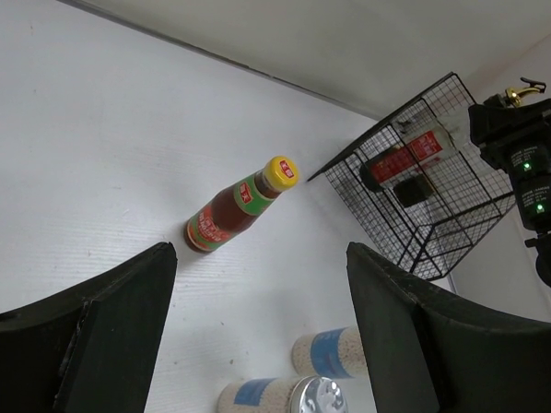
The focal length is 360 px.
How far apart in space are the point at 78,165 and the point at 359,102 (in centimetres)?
66.3

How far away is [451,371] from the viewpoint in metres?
0.062

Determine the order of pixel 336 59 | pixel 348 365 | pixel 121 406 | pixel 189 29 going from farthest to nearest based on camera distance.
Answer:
pixel 336 59 → pixel 189 29 → pixel 348 365 → pixel 121 406

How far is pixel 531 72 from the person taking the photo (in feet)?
2.621

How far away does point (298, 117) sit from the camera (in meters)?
0.711

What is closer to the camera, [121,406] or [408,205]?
[121,406]

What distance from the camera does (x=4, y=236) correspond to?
35.0cm

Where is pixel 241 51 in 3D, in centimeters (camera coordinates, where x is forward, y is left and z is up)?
(65.8, 6.1, 28.4)

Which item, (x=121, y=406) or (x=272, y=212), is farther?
(x=272, y=212)

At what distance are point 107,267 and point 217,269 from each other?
0.450 ft

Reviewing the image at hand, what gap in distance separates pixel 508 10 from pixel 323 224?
0.550 meters

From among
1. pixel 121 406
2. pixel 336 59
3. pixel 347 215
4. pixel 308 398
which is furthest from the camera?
pixel 336 59

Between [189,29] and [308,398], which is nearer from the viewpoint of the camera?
[308,398]

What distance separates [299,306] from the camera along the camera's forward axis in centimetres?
53.2

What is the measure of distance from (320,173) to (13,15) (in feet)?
1.604

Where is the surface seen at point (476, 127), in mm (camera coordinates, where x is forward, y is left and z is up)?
(505, -283, 111)

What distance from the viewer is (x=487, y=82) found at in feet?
2.862

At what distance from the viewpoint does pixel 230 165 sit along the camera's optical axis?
0.560 meters

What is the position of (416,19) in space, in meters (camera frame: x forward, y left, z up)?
(0.670, -0.264, 0.348)

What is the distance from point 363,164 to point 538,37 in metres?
0.512

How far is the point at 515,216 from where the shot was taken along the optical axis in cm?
79.9

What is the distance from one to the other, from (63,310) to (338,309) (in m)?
0.538

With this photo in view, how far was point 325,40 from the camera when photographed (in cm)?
67.5
